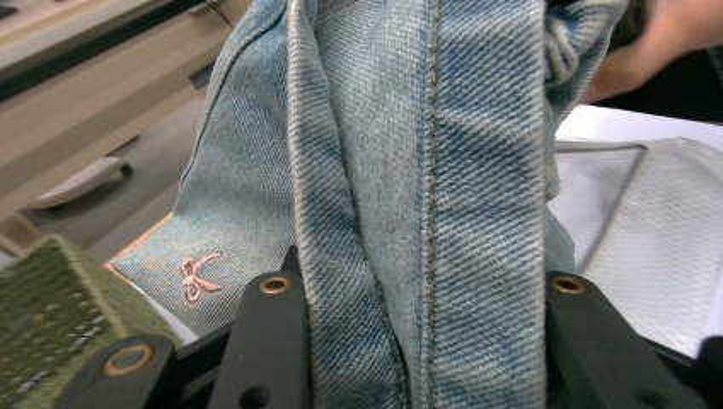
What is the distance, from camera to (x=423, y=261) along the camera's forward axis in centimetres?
6.9

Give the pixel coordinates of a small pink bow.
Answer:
(191, 278)

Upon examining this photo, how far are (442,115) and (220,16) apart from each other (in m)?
1.581

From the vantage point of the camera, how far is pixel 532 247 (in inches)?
2.60

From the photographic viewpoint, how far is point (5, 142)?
3.594 feet

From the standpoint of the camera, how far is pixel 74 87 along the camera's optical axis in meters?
1.158

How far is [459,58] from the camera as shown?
0.066 meters

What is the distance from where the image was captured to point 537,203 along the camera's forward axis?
0.215 feet

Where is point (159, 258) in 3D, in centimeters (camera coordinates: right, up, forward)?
(-6.6, -1.7, 12.0)

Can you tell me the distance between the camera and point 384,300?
0.080 metres

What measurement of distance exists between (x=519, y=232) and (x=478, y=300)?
0.014 m

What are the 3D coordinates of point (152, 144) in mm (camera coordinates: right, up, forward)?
(-1092, 318, 1917)

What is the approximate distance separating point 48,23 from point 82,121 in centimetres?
31.3

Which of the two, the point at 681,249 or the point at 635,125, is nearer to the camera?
the point at 681,249

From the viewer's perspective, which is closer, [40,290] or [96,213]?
[40,290]

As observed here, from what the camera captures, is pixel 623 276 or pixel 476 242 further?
pixel 623 276

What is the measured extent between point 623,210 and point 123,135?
4.881ft

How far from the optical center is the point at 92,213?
1.612m
